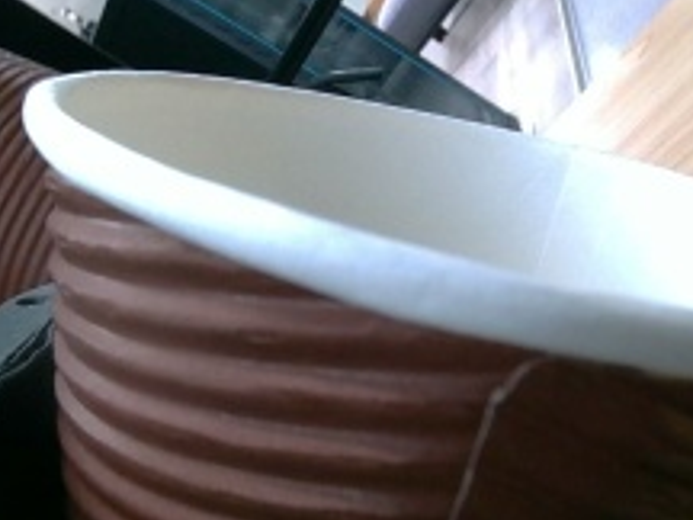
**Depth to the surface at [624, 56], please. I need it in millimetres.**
428 mm.

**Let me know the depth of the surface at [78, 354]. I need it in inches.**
2.5 in.

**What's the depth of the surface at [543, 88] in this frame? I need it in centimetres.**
224.7 cm.

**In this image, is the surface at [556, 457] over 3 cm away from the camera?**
Yep.

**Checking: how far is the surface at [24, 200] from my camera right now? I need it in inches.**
7.6 in.

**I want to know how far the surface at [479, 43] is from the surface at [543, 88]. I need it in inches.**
38.9 in.

